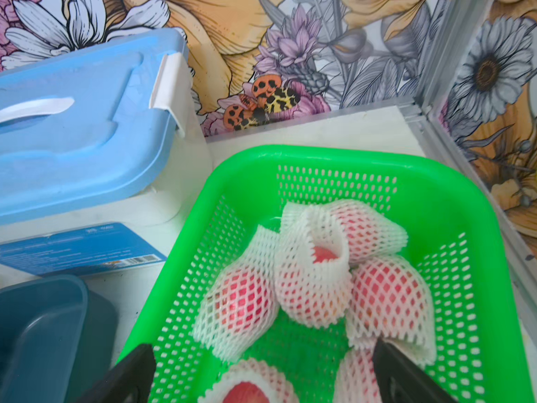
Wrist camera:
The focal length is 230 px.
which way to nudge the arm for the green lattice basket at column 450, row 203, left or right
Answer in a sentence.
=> The green lattice basket at column 450, row 203 lies to the gripper's right.
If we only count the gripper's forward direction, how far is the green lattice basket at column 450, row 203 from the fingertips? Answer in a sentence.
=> The axial distance from the jaws to the green lattice basket at column 450, row 203 is 13.2 cm.
